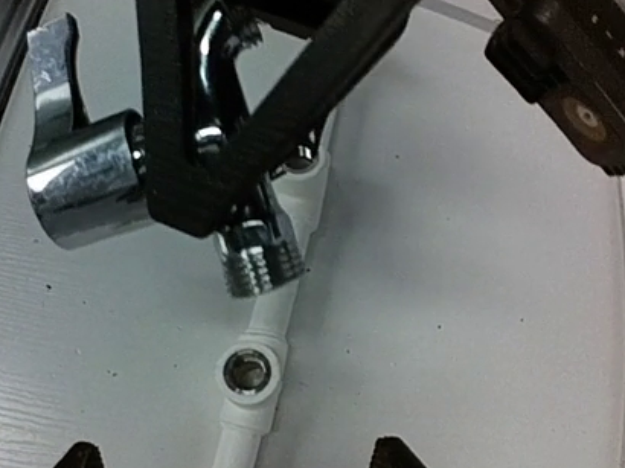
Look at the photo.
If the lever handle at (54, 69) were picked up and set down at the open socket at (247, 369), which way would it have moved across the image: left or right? Right.
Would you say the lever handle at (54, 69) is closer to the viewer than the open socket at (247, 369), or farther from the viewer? Closer.
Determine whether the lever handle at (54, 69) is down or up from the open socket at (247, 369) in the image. Up.
